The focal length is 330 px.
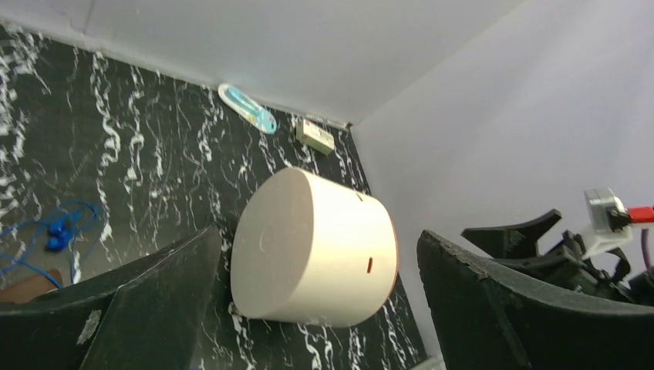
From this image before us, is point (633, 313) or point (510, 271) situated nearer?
point (633, 313)

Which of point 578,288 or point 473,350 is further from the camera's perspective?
point 578,288

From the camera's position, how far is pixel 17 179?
0.444 m

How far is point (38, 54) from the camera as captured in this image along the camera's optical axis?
0.541 meters

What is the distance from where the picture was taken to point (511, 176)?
794 millimetres

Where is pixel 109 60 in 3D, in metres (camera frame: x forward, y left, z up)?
(0.624, 0.402, 0.242)

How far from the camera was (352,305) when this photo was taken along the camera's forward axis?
48.3cm

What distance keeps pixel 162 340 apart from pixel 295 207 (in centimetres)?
38.4

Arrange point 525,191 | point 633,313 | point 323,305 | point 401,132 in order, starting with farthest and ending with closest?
point 401,132 > point 525,191 > point 323,305 > point 633,313

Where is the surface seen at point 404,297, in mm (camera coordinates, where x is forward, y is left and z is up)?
(911, -229, -301)

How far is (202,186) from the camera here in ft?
2.094

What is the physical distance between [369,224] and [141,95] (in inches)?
19.68

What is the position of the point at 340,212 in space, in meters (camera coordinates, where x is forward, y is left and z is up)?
(0.474, -0.028, -0.034)

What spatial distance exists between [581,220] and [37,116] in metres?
1.008

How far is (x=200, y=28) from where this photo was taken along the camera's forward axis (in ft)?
2.190

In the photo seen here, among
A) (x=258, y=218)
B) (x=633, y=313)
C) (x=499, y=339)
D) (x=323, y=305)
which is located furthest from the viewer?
(x=258, y=218)

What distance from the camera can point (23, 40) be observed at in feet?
1.753

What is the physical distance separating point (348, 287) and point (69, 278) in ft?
1.221

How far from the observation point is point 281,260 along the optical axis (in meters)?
0.467

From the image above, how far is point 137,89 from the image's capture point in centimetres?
63.9

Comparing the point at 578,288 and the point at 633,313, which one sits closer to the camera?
the point at 633,313

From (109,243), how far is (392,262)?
0.421 metres

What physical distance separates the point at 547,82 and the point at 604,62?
103mm
